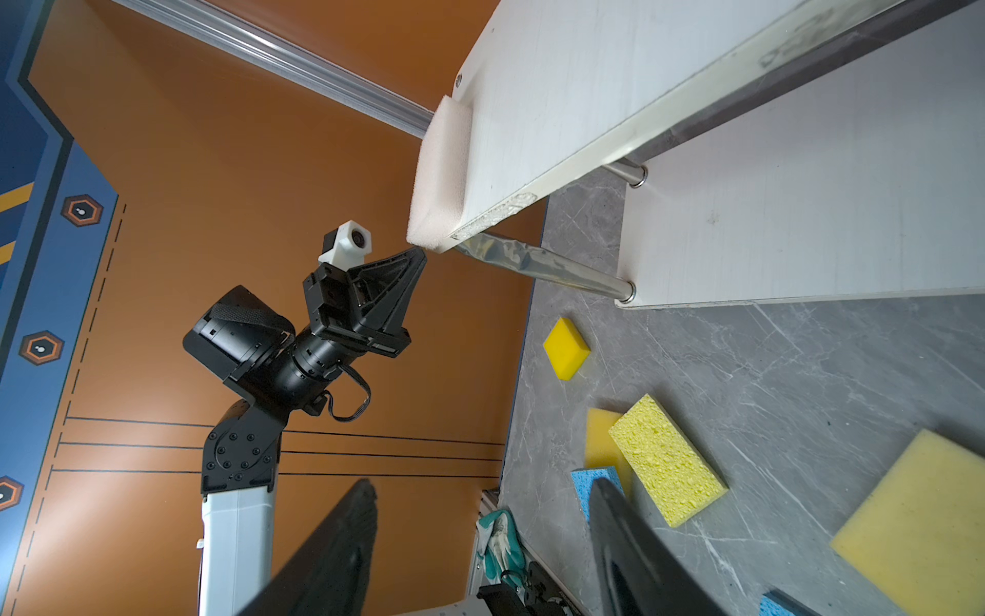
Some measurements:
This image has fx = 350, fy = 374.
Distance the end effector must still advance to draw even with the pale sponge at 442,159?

~24.5 centimetres

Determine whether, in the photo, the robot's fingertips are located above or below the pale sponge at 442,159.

Below

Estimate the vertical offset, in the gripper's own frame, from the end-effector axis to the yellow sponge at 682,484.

Down 27.0 centimetres

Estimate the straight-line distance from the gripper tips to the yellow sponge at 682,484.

~41.1 centimetres

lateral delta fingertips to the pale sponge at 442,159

Left 2.8 centimetres

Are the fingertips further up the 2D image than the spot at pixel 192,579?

Yes

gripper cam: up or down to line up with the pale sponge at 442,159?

Up

